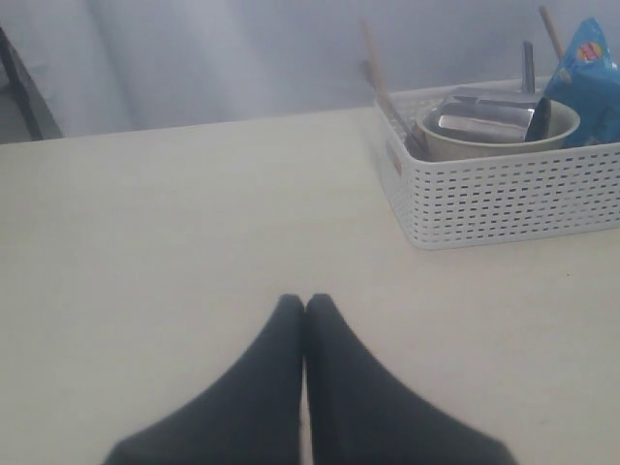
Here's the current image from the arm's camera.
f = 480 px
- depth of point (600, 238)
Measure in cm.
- about 42.2 centimetres
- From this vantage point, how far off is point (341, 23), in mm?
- about 693 millimetres
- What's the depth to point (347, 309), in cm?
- about 36.6 centimetres
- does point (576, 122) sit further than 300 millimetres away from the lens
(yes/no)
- yes
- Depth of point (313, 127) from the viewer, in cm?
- about 65.2 centimetres
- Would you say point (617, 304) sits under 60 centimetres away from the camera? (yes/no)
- yes
